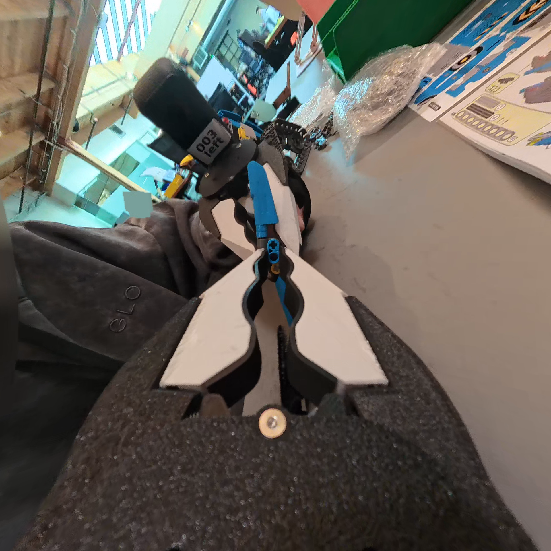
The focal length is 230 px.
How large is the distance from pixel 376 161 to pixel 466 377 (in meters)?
0.24

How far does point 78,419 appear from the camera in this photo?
0.858 ft

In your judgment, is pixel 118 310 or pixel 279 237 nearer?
pixel 279 237

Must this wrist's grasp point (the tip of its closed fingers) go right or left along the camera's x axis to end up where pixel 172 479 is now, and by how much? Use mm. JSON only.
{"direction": "left", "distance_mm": 19}

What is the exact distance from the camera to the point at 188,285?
1.446 feet

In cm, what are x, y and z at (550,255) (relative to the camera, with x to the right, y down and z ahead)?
(14.4, -1.0, 12.1)

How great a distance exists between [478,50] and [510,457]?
35.4 cm

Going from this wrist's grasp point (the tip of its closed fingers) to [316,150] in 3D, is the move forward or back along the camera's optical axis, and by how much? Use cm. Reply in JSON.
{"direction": "forward", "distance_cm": 26.1}

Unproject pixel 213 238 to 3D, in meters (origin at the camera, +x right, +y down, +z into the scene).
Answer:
(-0.095, -0.056, 0.353)

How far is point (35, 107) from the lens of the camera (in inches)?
158.92

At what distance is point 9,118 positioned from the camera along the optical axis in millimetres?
3750

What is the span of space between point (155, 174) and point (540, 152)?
4.04 meters

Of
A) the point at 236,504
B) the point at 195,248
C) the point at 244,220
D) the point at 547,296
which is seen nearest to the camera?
the point at 236,504

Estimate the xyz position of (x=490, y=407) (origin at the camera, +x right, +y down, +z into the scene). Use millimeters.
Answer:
(102, 63, 110)

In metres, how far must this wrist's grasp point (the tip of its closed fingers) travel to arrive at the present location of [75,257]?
0.33

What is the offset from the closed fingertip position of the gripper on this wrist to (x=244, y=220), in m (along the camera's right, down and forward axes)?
(-0.026, -0.034, 0.052)

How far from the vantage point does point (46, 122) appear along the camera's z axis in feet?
14.16

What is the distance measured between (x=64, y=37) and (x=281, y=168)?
6.07 meters

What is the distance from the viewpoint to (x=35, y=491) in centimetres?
21.3

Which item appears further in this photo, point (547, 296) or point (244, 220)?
point (244, 220)

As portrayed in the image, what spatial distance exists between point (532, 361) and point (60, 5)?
599.5 cm

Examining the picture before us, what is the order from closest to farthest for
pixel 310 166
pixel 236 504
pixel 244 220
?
1. pixel 236 504
2. pixel 244 220
3. pixel 310 166

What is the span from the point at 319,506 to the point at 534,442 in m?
0.12

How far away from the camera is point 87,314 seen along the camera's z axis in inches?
12.20

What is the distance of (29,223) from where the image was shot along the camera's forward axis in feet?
1.08

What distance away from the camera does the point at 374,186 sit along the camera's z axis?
0.823 feet

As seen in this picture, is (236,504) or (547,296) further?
(547,296)
